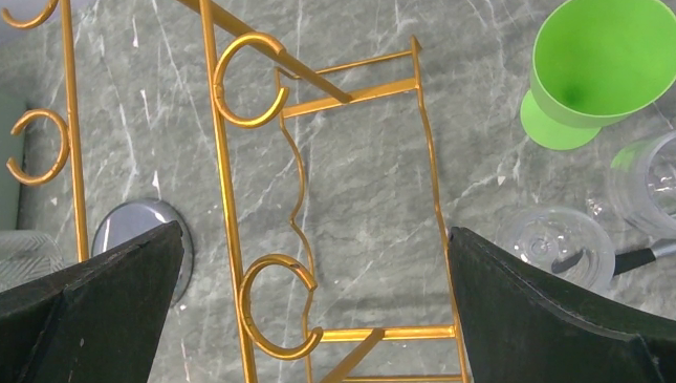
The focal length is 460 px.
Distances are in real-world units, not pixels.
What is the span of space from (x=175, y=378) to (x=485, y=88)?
1.614 ft

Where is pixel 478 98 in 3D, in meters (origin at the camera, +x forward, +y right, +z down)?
(0.464, 0.143, -0.095)

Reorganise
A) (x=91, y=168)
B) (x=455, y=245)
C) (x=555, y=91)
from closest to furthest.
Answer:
(x=455, y=245) < (x=555, y=91) < (x=91, y=168)

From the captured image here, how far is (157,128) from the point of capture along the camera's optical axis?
1.924 ft

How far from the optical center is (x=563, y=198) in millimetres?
435

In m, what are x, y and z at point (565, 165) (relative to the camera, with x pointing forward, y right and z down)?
(0.435, 0.217, -0.025)

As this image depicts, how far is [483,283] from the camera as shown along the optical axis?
0.378 ft

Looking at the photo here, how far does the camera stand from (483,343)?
11.6cm

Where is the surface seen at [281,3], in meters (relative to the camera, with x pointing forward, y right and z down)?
(0.540, -0.069, -0.227)

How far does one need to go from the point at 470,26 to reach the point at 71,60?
389mm

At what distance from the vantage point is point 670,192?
324 mm

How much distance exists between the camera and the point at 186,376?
55.2 cm

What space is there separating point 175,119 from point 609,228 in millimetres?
502

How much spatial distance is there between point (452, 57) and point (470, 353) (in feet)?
1.319

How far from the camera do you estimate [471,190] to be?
0.461 metres

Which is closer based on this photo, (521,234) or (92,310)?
(92,310)

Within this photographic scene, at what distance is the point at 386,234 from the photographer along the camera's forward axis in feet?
1.593

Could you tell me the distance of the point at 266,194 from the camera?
0.532m

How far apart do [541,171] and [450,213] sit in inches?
3.77

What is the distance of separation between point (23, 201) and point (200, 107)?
12.79 inches

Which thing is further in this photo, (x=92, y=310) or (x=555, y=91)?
(x=555, y=91)

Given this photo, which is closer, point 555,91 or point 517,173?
point 555,91

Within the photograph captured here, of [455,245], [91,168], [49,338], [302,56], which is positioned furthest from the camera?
[91,168]
